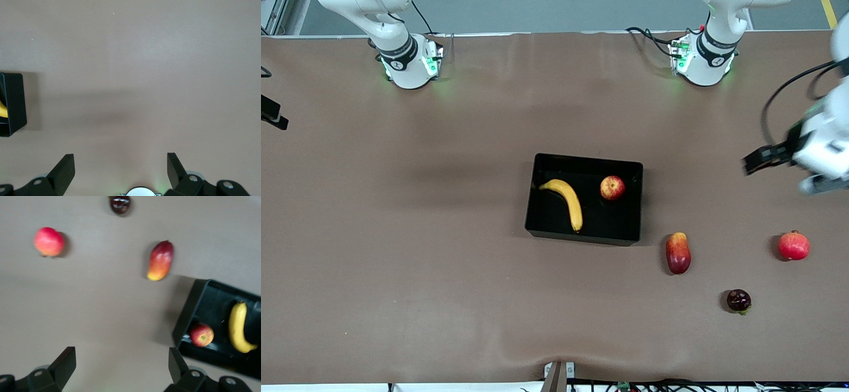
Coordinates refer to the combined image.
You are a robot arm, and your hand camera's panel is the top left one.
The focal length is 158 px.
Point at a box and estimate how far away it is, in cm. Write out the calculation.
Pixel: (14, 102)
Opposite edges: (13, 73), (13, 133)
Apparent size = 133 − 73 = 60 px
Actual size ≈ 23.5 cm
Depth = focal length × actual size ÷ apparent size = 158 × 23.5 ÷ 60 = 61.9 cm
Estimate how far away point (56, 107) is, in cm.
67.0
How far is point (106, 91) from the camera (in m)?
0.642
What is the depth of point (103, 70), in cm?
62.4
